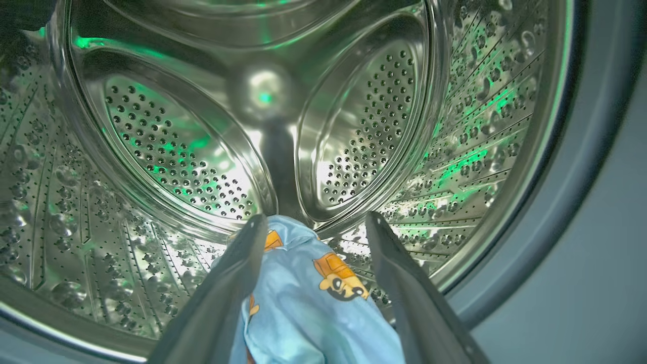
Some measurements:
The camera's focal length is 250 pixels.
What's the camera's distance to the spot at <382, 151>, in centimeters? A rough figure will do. Somewhere near 43cm.
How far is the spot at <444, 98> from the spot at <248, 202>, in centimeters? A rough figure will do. It's about 36cm.
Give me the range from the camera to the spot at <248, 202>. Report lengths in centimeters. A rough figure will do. It's 44cm away.
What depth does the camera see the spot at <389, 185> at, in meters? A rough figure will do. It's 0.44m away.
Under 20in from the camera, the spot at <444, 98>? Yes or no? yes
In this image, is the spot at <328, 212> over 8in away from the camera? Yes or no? yes
